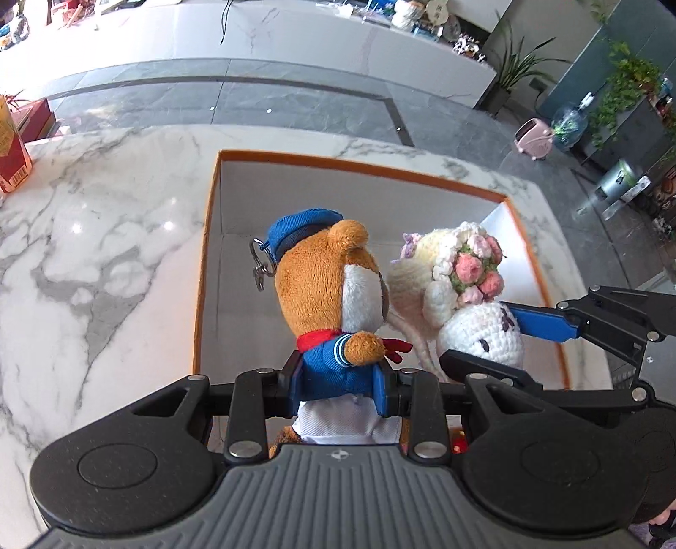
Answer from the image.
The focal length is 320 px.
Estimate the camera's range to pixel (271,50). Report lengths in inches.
46.7
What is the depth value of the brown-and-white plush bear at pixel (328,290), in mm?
117
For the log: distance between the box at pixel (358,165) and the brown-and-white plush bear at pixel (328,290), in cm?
17.5
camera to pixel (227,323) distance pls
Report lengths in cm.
25.3
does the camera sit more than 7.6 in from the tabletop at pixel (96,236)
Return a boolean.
true
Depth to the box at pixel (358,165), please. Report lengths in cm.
25.7
